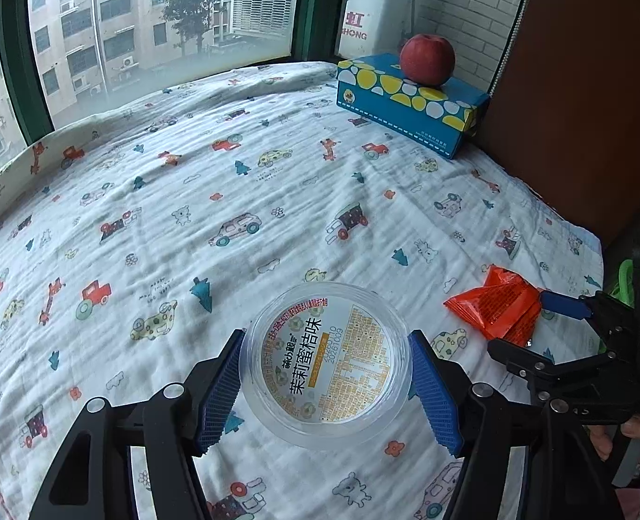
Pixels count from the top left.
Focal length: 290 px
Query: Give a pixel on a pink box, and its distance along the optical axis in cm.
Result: not in the image
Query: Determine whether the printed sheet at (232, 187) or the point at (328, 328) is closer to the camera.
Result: the point at (328, 328)
